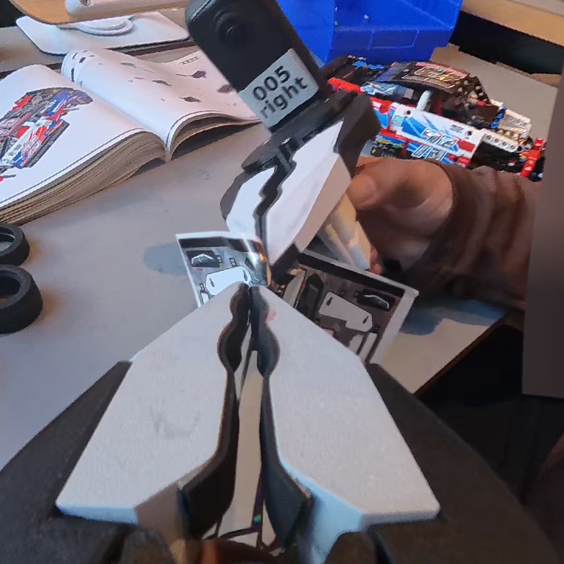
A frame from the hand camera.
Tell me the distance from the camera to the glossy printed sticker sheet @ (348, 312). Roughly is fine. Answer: Its depth is about 17 cm.
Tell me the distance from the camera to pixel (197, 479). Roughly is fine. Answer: Its depth is about 6 cm.
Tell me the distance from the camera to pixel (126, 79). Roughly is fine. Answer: Its depth is about 44 cm.
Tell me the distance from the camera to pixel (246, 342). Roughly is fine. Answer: Its depth is about 16 cm.
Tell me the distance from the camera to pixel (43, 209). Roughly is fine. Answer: Its depth is about 33 cm.
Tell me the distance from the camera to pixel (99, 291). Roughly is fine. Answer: Its depth is about 28 cm.
